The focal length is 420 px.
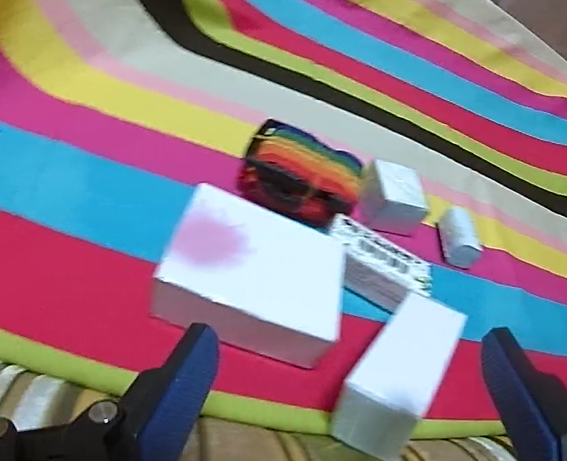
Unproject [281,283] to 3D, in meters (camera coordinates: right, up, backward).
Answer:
(-0.001, -0.025, -0.198)

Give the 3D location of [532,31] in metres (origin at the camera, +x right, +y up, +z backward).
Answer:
(0.423, 0.353, -0.573)

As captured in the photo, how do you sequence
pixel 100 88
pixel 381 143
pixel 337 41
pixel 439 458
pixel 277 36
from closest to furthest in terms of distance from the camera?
1. pixel 439 458
2. pixel 100 88
3. pixel 381 143
4. pixel 277 36
5. pixel 337 41

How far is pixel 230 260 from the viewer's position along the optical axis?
0.645 feet

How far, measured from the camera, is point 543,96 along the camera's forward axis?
0.59 meters

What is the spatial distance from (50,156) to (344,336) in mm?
212

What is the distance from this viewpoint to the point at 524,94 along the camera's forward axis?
59.1cm

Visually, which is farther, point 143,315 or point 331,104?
point 331,104

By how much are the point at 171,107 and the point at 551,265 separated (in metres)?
0.41

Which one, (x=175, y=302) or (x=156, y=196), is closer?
(x=175, y=302)

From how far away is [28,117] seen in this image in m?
0.24

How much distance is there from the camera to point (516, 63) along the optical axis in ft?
1.94

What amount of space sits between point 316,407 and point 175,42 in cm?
33.4

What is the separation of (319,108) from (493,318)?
0.25 metres

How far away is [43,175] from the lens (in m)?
0.22

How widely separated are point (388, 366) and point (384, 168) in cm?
16.9

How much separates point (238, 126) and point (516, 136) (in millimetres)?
457

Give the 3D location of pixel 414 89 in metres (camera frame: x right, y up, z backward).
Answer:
(0.174, 0.193, -0.524)

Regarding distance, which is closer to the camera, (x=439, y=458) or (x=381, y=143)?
(x=439, y=458)

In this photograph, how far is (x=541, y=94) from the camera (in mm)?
596

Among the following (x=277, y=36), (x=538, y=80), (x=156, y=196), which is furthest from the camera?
(x=538, y=80)

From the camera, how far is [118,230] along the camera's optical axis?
0.730 ft

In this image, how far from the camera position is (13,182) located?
21.0 centimetres
